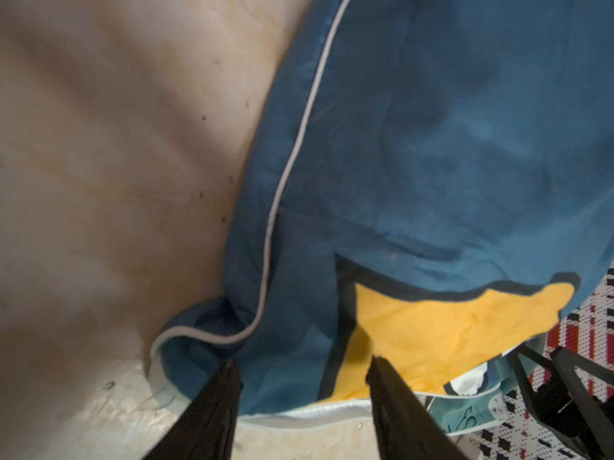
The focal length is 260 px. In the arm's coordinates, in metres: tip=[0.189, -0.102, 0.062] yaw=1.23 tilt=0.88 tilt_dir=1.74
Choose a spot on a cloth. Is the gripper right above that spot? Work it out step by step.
Cloth: at (485, 117)
Where the gripper would land: (281, 361)
Error right in the image ≈ 0.040 m
Error up in the image ≈ 0.085 m
Image right, in the arm's axes = (cos(yaw), sin(yaw)) = (cos(1.23), sin(1.23)) = (0.334, 0.942)
Image up, in the arm's axes = (-sin(yaw), cos(yaw)) = (-0.942, 0.334)
Move = error right × image right + error up × image up = 0.040 × (0.334, 0.942) + 0.085 × (-0.942, 0.334) = (-0.067, 0.066) m
Goal = tip + move = (0.189, -0.102) + (-0.067, 0.066) = (0.122, -0.036) m
Length of the move = √((-0.067)² + 0.066²) = 0.094 m
Lined up (within 0.02 m)? 0.094 ≥ 0.02, so no
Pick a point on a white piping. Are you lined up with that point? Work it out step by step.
White piping: at (180, 331)
Where the gripper would land: (281, 361)
Error right in the image ≈ -0.025 m
Error up in the image ≈ 0.009 m
Image right, in the arm's axes = (cos(yaw), sin(yaw)) = (cos(1.23), sin(1.23)) = (0.334, 0.942)
Image up, in the arm's axes = (-sin(yaw), cos(yaw)) = (-0.942, 0.334)
Move = error right × image right + error up × image up = -0.025 × (0.334, 0.942) + 0.009 × (-0.942, 0.334) = (-0.017, -0.021) m
Goal = tip + move = (0.189, -0.102) + (-0.017, -0.021) = (0.172, -0.123) m
Length of the move = √((-0.017)² + (-0.021)²) = 0.027 m
Lined up (within 0.02 m)? 0.027 ≥ 0.02, so no
